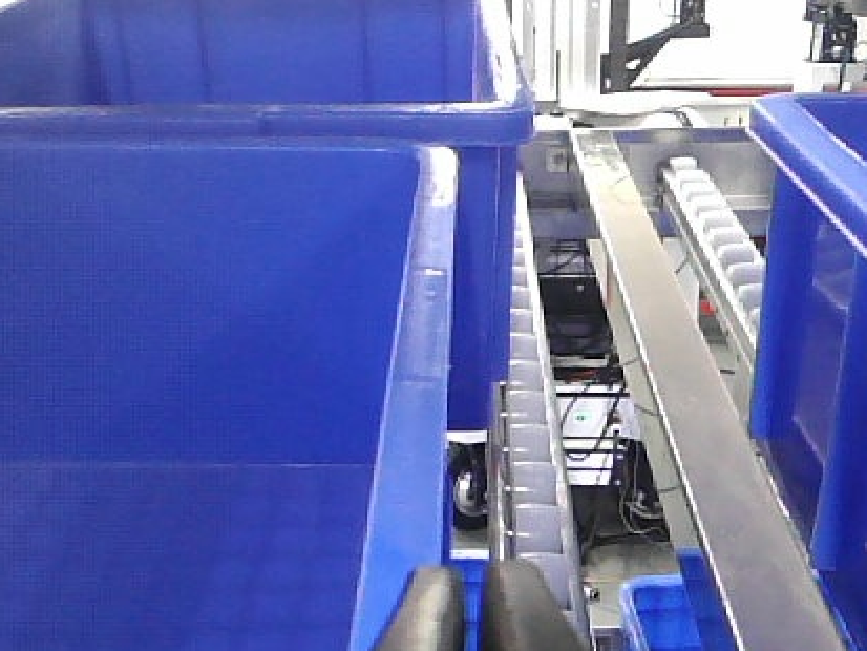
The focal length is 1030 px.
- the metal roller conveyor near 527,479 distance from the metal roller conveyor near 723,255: 33.9 cm
